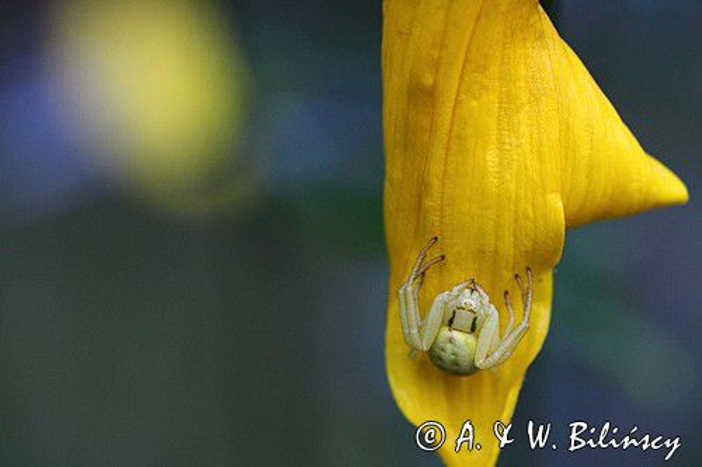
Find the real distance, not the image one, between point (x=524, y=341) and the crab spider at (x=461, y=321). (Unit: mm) 8
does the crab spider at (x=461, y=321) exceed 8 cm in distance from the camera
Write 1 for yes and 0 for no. 1
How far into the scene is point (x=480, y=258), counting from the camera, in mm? 189
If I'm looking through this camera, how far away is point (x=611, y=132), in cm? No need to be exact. 18
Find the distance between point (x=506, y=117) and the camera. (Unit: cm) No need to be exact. 18
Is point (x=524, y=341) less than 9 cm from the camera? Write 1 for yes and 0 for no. 0
